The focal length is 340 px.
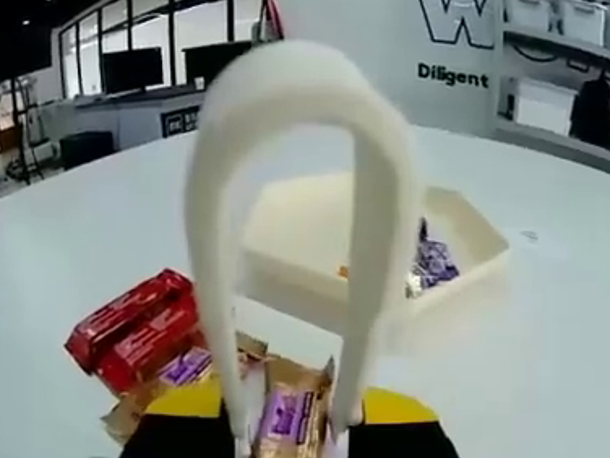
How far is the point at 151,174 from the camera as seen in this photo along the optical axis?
0.48 m

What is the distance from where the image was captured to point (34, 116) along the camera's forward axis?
333.4cm

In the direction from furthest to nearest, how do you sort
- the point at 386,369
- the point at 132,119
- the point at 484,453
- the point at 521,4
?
the point at 132,119
the point at 521,4
the point at 386,369
the point at 484,453

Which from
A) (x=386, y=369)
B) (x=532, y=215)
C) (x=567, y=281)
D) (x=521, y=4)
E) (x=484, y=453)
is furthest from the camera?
(x=521, y=4)

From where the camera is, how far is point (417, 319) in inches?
8.49

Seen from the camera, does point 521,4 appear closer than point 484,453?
No

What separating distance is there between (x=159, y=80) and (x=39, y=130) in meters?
2.47

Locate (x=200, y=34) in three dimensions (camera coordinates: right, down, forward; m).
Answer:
(-1.180, -2.246, 3.355)

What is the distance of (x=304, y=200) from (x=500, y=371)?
23.4 centimetres

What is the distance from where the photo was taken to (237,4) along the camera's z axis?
299.9cm

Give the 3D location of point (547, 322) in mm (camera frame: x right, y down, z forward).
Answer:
(183, 69, 203)

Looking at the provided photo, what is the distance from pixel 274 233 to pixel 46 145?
4439mm

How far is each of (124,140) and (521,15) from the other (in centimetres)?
256.4

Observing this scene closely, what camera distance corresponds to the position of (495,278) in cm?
25.3

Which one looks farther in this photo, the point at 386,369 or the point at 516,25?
the point at 516,25

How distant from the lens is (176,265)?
267 millimetres

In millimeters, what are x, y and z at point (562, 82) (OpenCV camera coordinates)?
(1610, -903, 1532)

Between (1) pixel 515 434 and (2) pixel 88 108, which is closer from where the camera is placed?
(1) pixel 515 434

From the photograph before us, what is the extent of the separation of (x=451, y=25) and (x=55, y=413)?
2525 millimetres

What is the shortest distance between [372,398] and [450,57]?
2411mm

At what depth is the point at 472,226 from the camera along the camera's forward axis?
10.88 inches

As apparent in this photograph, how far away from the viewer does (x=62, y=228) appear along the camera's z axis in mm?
321

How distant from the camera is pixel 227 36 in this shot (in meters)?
3.21
